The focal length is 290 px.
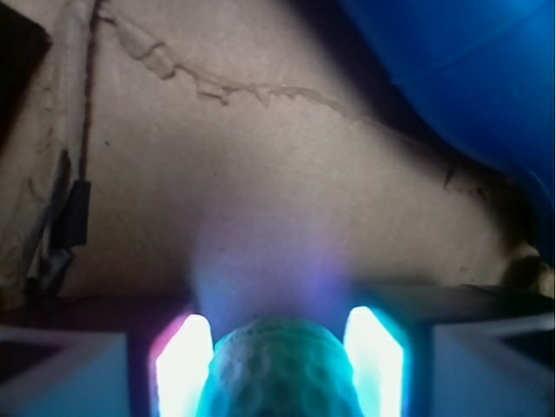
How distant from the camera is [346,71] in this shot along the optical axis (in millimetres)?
75

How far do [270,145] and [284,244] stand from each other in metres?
0.03

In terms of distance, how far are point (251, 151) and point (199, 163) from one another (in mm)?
14

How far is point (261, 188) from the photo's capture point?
76mm

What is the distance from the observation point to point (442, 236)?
0.08 meters

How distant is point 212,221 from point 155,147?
0.079 ft

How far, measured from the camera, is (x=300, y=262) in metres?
0.08

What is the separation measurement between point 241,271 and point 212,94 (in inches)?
1.83

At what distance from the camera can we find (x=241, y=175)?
76 millimetres

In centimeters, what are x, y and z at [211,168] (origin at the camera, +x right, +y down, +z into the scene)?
(-1.4, -1.2, 7.5)

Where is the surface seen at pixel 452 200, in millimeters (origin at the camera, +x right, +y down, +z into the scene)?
(55, -4, 81)

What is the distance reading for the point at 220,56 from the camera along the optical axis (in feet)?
0.23

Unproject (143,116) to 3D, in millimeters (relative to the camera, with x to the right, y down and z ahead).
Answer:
(-30, -24, 71)

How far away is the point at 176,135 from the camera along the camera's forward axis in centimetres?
7.3

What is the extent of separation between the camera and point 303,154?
7.6 centimetres

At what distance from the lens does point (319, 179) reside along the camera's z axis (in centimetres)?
7.7

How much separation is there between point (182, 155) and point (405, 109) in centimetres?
6.3
